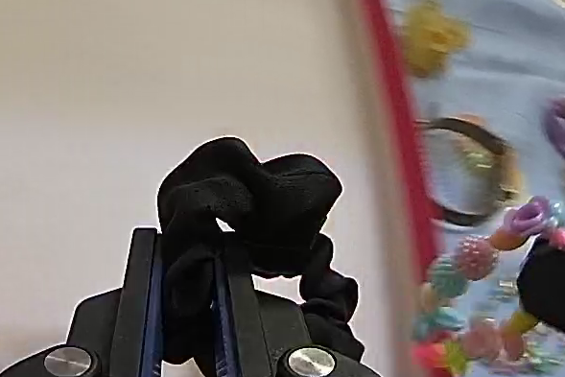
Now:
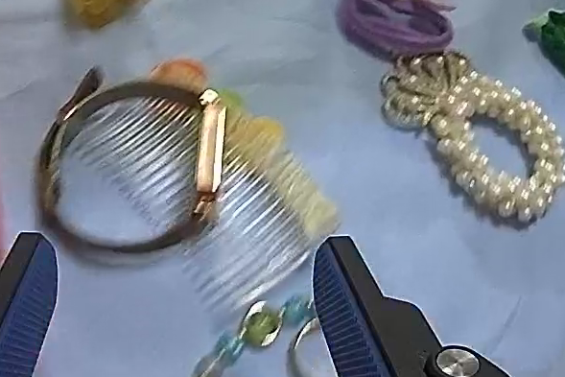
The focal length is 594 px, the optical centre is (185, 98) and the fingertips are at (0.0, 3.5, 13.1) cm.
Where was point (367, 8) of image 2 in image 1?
[559, 123]
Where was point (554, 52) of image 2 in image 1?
out of view
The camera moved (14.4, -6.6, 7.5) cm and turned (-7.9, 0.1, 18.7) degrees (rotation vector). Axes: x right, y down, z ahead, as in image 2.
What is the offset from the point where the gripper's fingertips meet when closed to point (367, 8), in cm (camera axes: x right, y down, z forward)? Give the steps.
Match in image 1: (559, 123)
Lens distortion: too large to triangulate
Depth ≈ 23.3 cm
Right of the camera ≈ 7.5 cm
Down from the camera ≈ -3.7 cm
Offset = (right, down, depth) − fingertips = (7.5, -3.7, 23.3) − (0.0, 3.5, 13.1) = (7.5, -7.2, 10.2) cm
Would the fingertips close on that exact spot? no
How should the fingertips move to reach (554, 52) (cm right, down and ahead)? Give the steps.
Match in image 1: out of view, so can't triangulate
Depth ≈ 24.4 cm
Right of the camera ≈ 17.7 cm
Down from the camera ≈ -2.2 cm
Offset = (right, down, depth) − fingertips = (17.7, -2.2, 24.4) − (0.0, 3.5, 13.1) = (17.7, -5.7, 11.3) cm
Would the fingertips close on that exact spot? no
